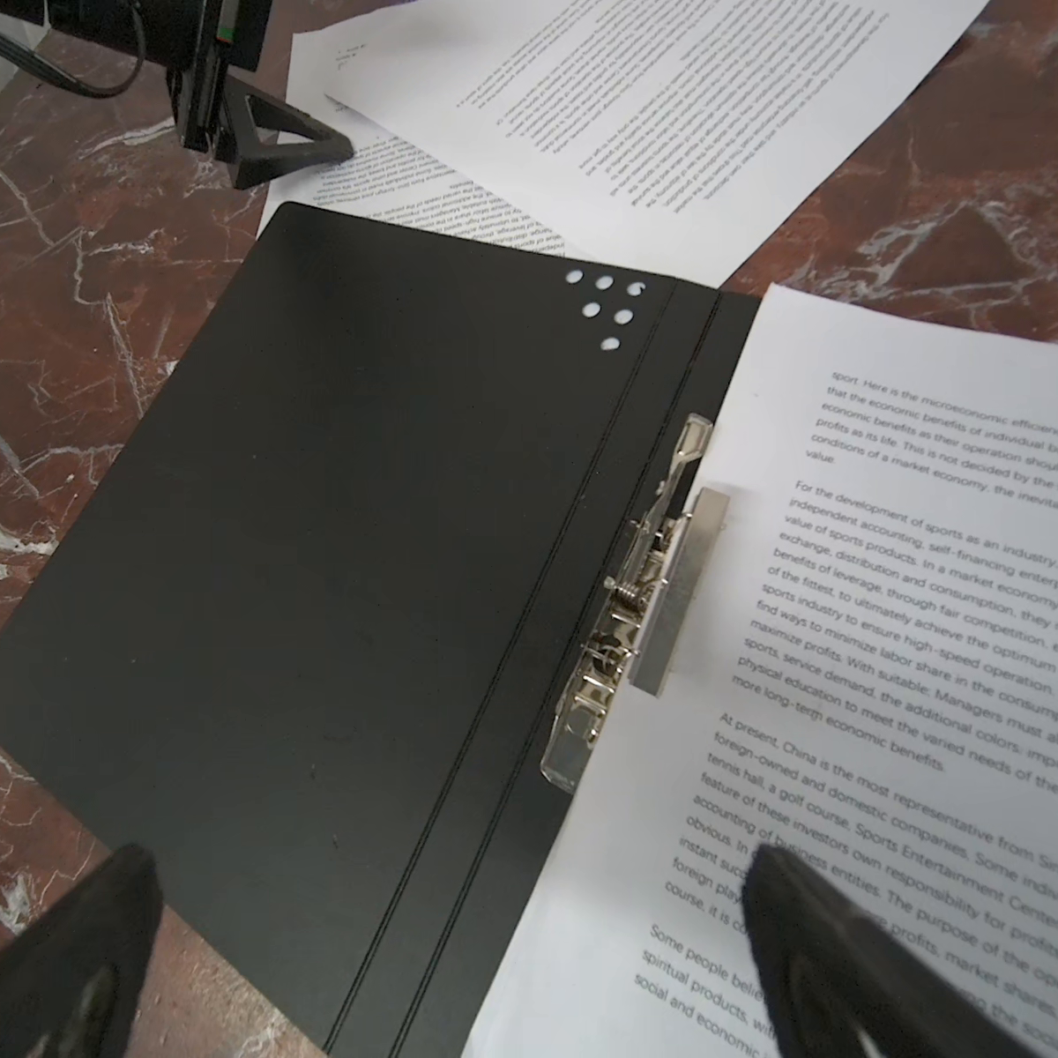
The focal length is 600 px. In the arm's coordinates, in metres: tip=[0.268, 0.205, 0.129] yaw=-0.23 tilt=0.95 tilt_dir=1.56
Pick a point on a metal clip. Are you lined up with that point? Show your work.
Metal clip: at (674, 541)
Spot straight below the gripper: (542, 854)
Gap right in the picture ≈ 0.056 m
Gap up in the picture ≈ 0.093 m
Picture right, in the arm's axes = (cos(yaw), sin(yaw)) = (cos(-0.23), sin(-0.23)) = (0.974, -0.228)
Picture up, in the arm's axes = (-sin(yaw), cos(yaw)) = (0.228, 0.974)
Move = gap right · picture right + gap up · picture up = 0.056 · (0.974, -0.228) + 0.093 · (0.228, 0.974) = (0.076, 0.078) m
Goal = tip + move = (0.268, 0.205) + (0.076, 0.078) = (0.344, 0.283) m
Length of the move = √(0.076² + 0.078²) = 0.109 m
Lined up (within 0.02 m)? 0.109 ≥ 0.02, so no
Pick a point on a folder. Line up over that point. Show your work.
Folder: at (381, 556)
Spot straight below the gripper: (542, 854)
Gap right in the picture ≈ -0.060 m
Gap up in the picture ≈ 0.106 m
Picture right, in the arm's axes = (cos(yaw), sin(yaw)) = (cos(-0.23), sin(-0.23)) = (0.974, -0.228)
Picture up, in the arm's axes = (-sin(yaw), cos(yaw)) = (0.228, 0.974)
Move = gap right · picture right + gap up · picture up = -0.060 · (0.974, -0.228) + 0.106 · (0.228, 0.974) = (-0.034, 0.117) m
Goal = tip + move = (0.268, 0.205) + (-0.034, 0.117) = (0.234, 0.322) m
Length of the move = √((-0.034)² + 0.117²) = 0.122 m
Lined up to begin with (within 0.02 m)? 0.122 ≥ 0.02, so no
